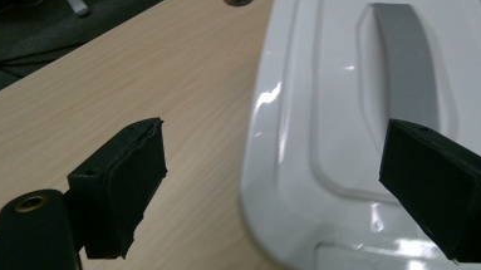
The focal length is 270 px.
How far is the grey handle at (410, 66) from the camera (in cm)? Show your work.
Actual span ≈ 2.8 cm
Edge pixels: (386, 69), (432, 64)
Apparent span = √((432 − 386)² + (69 − 64)²) = 46 px
Distance from the camera = focal length × actual span ÷ apparent span = 270 × 2.8 ÷ 46 = 16.4 cm
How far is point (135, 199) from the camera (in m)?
0.07
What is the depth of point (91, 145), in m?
0.30
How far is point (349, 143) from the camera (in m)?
0.15
